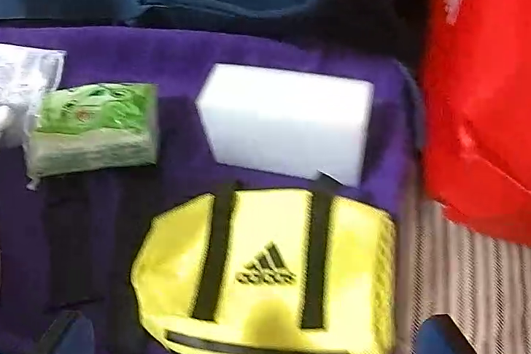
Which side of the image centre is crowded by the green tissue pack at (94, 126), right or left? left
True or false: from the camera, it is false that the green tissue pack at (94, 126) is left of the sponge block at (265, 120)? false
